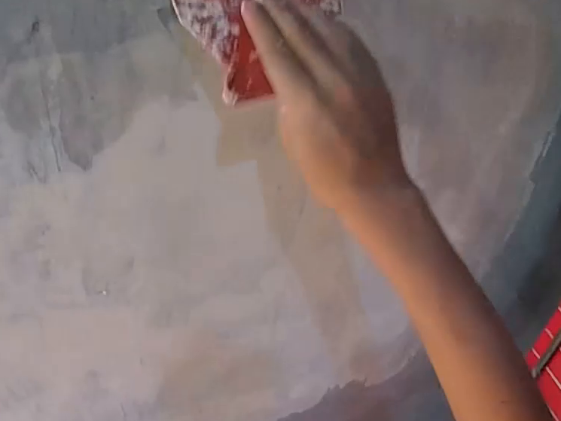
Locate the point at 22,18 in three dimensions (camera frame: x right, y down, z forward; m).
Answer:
(-0.168, -0.138, 0.262)

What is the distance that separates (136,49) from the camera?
314 millimetres

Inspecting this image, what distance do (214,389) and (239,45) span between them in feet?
1.535

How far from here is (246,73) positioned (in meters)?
0.296

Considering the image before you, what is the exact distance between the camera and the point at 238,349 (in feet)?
1.845

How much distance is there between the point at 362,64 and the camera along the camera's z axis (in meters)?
0.302

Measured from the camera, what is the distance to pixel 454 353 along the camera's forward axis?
29.6 centimetres

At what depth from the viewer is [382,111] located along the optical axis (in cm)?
30.5

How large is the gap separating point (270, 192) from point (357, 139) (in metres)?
0.170

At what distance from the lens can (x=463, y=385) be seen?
0.294 meters

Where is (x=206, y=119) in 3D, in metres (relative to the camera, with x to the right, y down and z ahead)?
(-0.059, -0.075, 0.371)

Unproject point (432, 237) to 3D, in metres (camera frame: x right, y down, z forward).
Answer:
(0.105, 0.016, 0.307)

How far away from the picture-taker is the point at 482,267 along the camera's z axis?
694mm

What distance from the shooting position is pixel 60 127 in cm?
31.6
